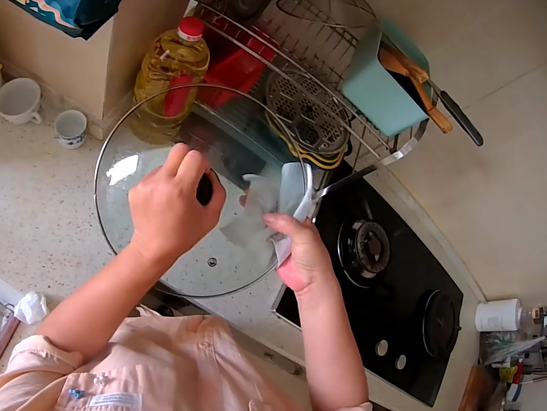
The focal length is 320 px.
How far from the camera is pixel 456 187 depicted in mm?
881

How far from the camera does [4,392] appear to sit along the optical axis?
0.15 m

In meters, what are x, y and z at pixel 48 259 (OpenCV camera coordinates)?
(-0.377, 0.087, 0.428)

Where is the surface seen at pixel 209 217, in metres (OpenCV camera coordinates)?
(-0.062, 0.012, 0.304)

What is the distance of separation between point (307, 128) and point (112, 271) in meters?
0.47

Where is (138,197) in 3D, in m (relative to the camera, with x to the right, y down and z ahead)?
(-0.125, -0.009, 0.273)

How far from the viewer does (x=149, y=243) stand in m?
0.29

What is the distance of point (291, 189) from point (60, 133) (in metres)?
0.41

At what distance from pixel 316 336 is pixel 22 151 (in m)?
0.59

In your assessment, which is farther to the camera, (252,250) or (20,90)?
(20,90)

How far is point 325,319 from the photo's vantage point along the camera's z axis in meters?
0.34

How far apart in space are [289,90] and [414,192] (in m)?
0.55

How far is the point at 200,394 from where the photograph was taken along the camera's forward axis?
24.6 centimetres

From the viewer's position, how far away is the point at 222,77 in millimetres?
561

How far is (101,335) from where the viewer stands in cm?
27.6

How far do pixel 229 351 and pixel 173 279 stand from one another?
22.8cm

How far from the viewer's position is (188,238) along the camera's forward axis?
291 millimetres

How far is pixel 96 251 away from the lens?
0.47 meters

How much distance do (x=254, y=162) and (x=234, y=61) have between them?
25.8cm
